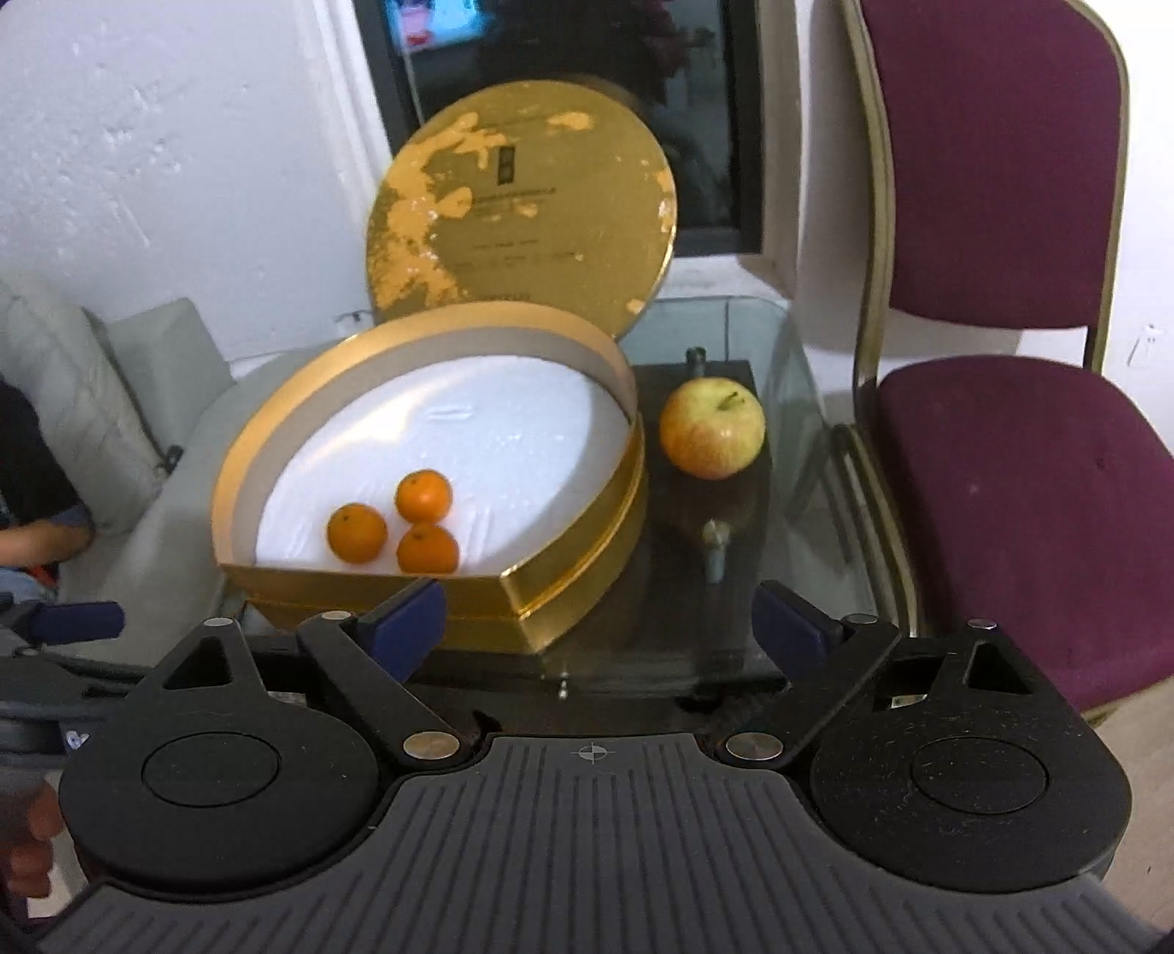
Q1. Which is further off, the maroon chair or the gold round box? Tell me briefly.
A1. The farther one is the maroon chair.

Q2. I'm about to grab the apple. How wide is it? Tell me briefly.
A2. I'd put it at 3.0 in.

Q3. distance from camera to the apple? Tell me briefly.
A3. About 14.9 in from the camera.

